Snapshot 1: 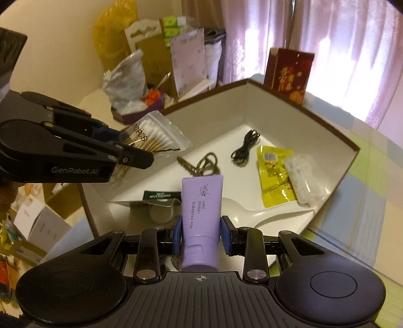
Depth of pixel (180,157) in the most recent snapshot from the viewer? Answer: 358 millimetres.
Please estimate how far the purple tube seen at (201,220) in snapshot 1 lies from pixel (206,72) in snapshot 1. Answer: 1403 millimetres.
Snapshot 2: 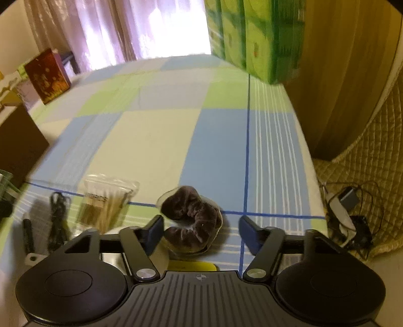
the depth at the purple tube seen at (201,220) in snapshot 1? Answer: 131 millimetres.
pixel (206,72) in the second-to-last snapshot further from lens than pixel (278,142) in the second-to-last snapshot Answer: Yep.
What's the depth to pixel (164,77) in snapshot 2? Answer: 388 millimetres.
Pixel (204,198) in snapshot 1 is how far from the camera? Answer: 143 millimetres.
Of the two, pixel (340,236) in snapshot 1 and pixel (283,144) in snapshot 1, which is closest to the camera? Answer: Pixel (340,236) in snapshot 1.
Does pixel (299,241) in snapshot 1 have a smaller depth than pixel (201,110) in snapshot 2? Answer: Yep.
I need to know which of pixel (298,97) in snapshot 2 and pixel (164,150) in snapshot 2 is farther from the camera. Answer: Pixel (298,97) in snapshot 2.
